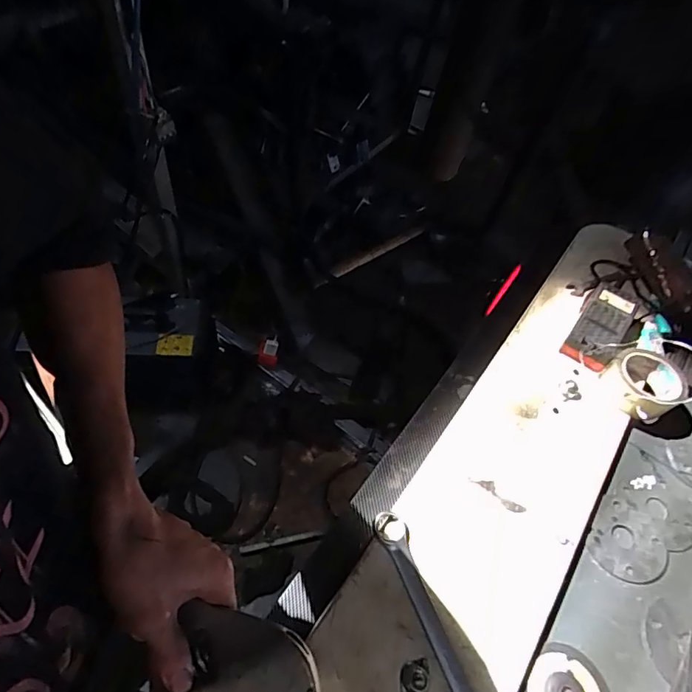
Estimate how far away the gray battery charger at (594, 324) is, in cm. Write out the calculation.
Endpoints: (622, 292), (584, 367)
Physical span ≈ 13.8 cm
Span in pixels = sqrt((622 - 584)^2 + (367 - 292)^2) = 84 px
Focal length ≈ 480 px
Depth = focal length * physical span / span in pixels = 480 * 13.8 / 84 = 78.9 cm
